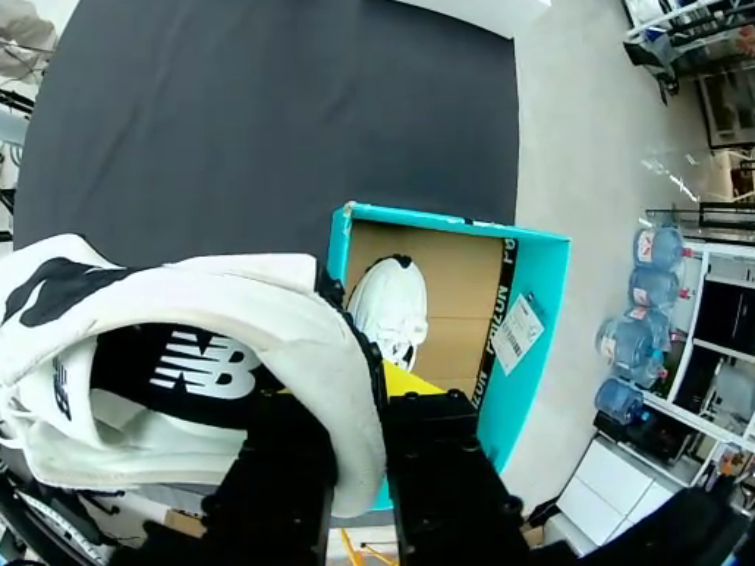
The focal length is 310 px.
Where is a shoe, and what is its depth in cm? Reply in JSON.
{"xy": [389, 299], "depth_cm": 37.8}
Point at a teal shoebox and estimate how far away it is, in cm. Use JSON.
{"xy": [490, 273], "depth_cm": 47.5}
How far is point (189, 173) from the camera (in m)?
0.386
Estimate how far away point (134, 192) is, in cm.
37.0
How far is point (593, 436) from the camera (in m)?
1.725
